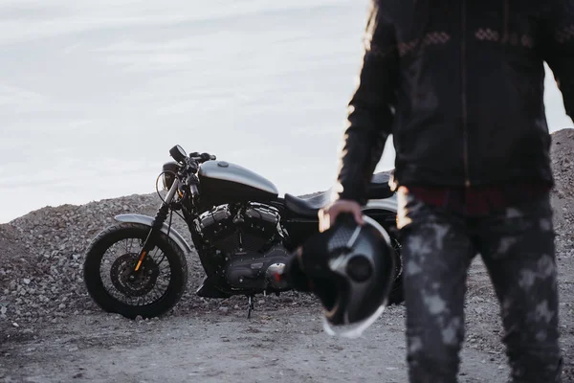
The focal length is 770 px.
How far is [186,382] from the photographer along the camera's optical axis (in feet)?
16.5

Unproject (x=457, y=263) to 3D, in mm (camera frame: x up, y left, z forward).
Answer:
(-208, -492, 2207)

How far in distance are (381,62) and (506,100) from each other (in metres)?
0.41

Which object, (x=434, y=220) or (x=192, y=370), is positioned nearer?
(x=434, y=220)

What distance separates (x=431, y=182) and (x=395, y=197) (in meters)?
5.41

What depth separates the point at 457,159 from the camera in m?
2.23

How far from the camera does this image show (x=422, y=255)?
2211mm

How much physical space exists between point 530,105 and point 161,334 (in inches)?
198

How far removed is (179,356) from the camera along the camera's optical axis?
578cm

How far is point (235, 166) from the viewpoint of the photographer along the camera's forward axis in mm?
7242

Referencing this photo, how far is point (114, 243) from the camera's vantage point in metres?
7.96

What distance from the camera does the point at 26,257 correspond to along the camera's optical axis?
10.4 meters

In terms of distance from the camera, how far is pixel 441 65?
2.27m

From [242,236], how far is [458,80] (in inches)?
201

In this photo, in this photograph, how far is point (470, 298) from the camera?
782 cm

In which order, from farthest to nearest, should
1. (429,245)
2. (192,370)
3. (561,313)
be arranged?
1. (561,313)
2. (192,370)
3. (429,245)

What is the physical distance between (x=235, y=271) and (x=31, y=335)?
2.01 meters

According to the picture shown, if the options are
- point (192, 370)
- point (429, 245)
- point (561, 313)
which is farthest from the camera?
point (561, 313)

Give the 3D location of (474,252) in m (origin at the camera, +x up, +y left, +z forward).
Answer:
(-0.18, -0.56, 2.30)

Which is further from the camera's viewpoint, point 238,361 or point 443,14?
point 238,361

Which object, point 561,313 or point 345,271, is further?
point 561,313

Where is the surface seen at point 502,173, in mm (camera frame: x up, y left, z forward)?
(52, -629, 2232)

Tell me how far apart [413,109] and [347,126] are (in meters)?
0.27
